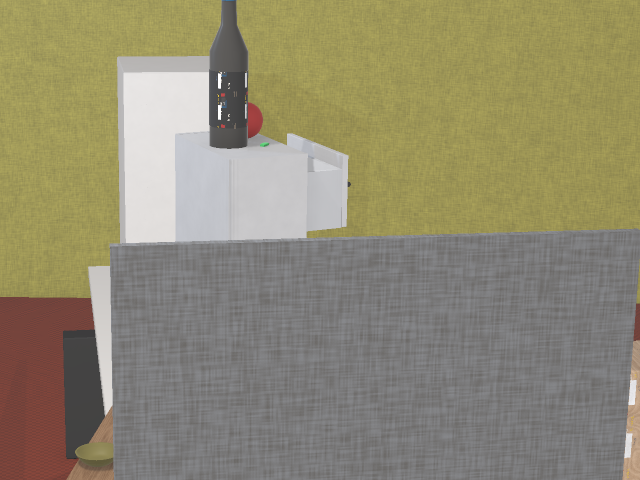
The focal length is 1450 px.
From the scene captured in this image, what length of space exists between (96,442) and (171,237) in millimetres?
2784

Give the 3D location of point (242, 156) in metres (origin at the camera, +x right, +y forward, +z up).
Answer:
(-0.148, 2.762, 0.159)

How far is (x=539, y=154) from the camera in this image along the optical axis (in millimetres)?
6546

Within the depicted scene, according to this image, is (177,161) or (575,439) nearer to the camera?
(575,439)

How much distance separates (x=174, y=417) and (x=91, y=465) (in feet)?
1.392

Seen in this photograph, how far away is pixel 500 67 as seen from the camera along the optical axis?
21.131 ft

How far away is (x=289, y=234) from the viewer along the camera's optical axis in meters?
2.822

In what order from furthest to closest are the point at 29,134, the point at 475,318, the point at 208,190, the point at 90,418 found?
the point at 29,134 > the point at 90,418 > the point at 208,190 > the point at 475,318

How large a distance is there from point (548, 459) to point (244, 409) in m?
0.594

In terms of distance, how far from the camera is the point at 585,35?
6.415m

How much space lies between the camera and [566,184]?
658.5 centimetres

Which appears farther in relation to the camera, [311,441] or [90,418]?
[90,418]

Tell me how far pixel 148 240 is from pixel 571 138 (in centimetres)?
203.1

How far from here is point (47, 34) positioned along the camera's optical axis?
6348mm

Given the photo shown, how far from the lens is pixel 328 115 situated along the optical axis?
6.474 m

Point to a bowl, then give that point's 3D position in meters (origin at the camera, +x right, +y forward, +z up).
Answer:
[96, 454], at (-0.460, 2.986, -0.441)

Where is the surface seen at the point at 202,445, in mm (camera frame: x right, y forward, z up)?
(-211, 2604, -369)

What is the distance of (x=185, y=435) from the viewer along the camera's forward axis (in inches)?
102.10
